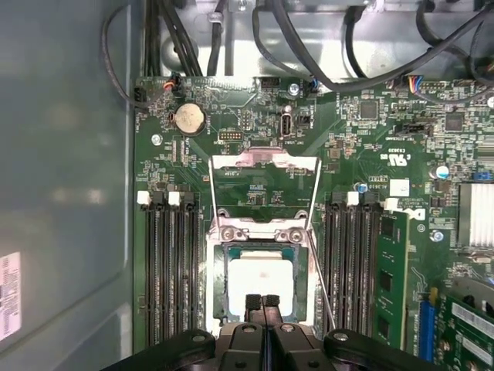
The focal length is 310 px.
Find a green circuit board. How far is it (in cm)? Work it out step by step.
Position in the image: (380, 139)
Opposite edges: (135, 213), (457, 217)
Span in pixels = √((457 - 135)² + (217 - 213)²) = 322 px
Real span ≈ 22.2 cm
Distance from the camera = focal length · real span / span in pixels = 310 · 22.2 / 322 = 21.4 cm
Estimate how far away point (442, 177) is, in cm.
20.1
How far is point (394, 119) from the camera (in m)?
0.209
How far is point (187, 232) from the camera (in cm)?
21.3
